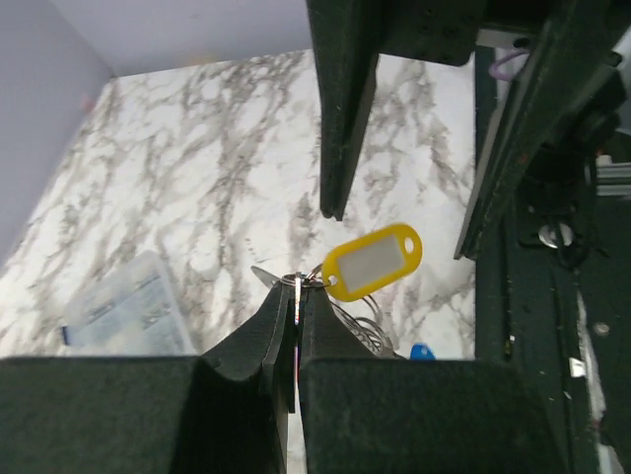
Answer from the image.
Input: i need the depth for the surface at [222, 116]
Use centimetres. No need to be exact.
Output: 63
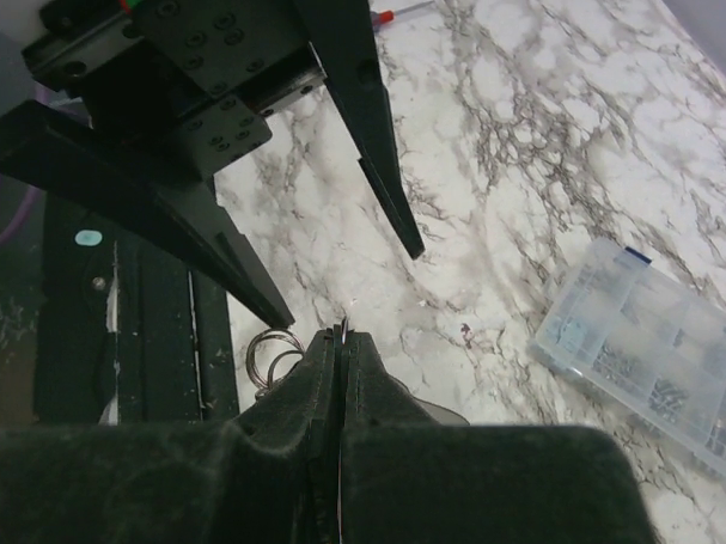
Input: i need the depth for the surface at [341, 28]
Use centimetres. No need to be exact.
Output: 13
